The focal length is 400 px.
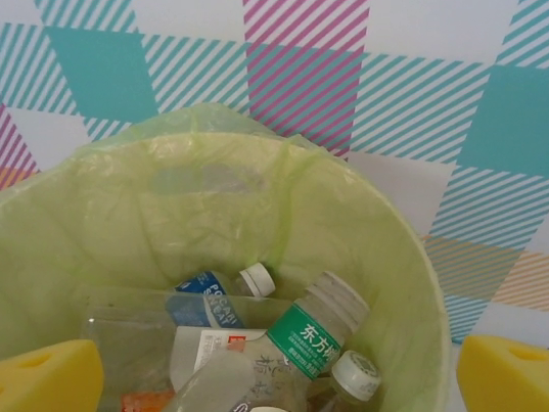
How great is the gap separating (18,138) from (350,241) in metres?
0.381

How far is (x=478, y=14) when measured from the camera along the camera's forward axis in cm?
25.2

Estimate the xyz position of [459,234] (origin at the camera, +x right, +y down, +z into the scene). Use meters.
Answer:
(0.177, 0.027, 0.384)

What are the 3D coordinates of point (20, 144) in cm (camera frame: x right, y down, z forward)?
(-28.2, -6.8, 44.2)

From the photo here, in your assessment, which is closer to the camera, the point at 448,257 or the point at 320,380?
the point at 320,380

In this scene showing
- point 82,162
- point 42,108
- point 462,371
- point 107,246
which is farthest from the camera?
point 42,108

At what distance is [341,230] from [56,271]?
202 millimetres

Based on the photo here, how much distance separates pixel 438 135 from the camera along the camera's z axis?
31.7cm

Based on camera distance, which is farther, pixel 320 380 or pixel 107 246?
pixel 107 246

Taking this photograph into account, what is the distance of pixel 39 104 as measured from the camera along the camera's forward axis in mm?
393

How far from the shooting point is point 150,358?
0.948ft

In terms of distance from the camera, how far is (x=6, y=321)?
24.8 centimetres

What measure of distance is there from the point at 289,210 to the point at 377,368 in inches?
4.99

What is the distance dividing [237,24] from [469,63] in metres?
0.165

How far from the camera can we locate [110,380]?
28.1 centimetres

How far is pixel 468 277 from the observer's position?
0.421m

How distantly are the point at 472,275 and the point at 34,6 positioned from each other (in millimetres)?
473

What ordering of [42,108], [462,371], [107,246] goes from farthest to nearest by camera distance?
[42,108]
[107,246]
[462,371]

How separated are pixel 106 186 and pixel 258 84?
0.141 m

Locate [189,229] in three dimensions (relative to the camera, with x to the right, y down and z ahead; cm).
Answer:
(-7.2, 2.0, 34.1)

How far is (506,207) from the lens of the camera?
35.0cm

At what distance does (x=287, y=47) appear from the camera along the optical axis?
29.6cm

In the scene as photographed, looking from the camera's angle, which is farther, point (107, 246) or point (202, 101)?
point (202, 101)
